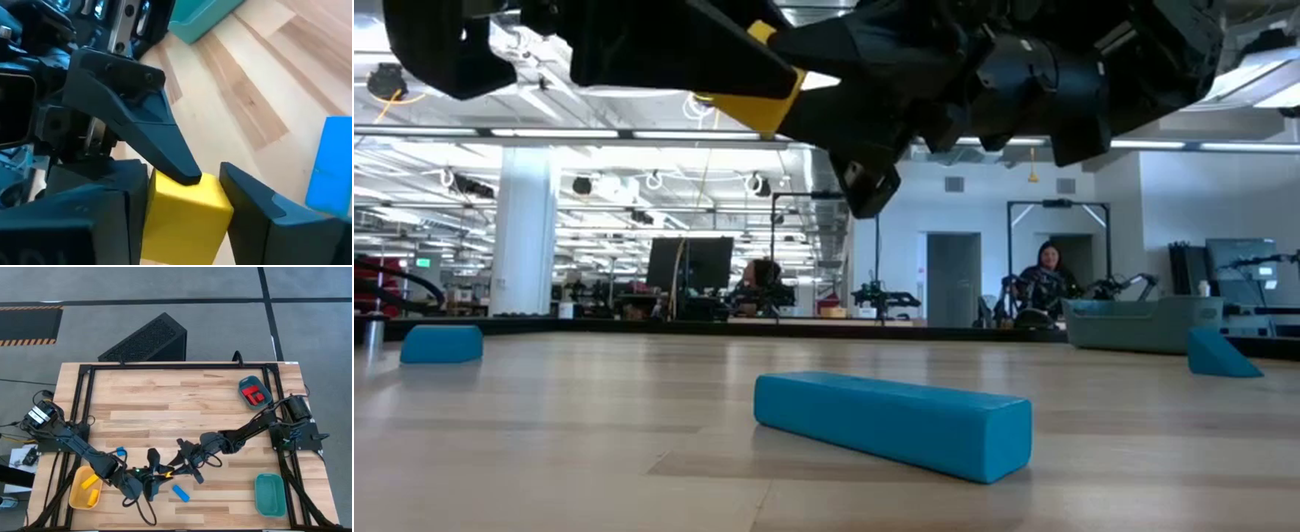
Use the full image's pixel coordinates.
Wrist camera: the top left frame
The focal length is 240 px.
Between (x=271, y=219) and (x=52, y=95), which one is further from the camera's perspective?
(x=52, y=95)

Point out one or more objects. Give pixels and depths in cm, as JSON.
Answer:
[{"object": "yellow block", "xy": [183, 213], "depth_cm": 8.6}]

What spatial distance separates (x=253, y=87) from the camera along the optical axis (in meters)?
0.29

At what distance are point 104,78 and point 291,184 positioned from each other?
7.04 inches

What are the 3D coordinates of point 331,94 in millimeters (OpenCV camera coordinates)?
(141, -35, 227)

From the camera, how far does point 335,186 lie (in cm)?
17.8

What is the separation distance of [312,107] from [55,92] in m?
0.22

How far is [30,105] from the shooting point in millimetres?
131

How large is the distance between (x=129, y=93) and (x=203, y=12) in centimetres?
31.1

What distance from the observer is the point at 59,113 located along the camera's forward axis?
131mm

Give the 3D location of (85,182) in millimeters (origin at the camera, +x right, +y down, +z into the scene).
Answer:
(-48, 26, 122)

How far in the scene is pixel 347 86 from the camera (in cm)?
22.1

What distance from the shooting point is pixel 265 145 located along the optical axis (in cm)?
24.3

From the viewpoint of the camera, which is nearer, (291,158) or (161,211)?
(161,211)

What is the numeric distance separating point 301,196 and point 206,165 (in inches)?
4.07

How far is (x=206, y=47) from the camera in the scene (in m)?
0.39

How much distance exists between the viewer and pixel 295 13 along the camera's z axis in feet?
0.99

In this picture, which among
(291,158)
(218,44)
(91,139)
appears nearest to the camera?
(91,139)
